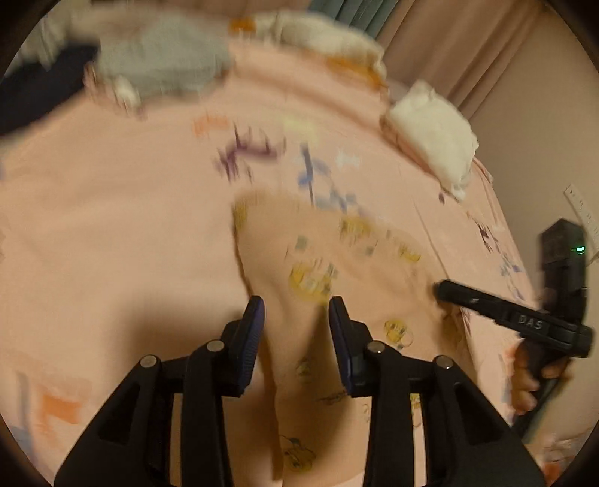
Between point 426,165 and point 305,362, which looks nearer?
point 305,362

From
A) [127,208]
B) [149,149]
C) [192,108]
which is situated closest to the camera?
[127,208]

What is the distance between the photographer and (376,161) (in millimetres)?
397

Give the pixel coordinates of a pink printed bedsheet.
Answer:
(112, 225)

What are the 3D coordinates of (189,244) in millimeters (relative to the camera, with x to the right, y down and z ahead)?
(-88, -2, 170)

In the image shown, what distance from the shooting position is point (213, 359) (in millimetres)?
70

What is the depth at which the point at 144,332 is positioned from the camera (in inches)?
4.71

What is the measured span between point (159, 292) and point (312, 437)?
5.42 inches

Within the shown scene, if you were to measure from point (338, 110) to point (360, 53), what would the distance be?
29.3 cm

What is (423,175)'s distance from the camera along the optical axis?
0.462m

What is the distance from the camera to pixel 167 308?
0.136 metres

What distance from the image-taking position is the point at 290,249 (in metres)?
0.164

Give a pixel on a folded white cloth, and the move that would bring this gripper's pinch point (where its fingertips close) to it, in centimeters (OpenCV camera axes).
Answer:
(431,127), offset (31.2, -31.8, 29.8)

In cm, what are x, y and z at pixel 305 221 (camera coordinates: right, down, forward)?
(0.4, -2.1, 18.7)

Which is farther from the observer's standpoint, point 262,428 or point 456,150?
point 456,150

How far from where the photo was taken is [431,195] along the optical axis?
42.6cm

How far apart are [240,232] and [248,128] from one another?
0.663 feet

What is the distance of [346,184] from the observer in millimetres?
309

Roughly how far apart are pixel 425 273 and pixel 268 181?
194mm
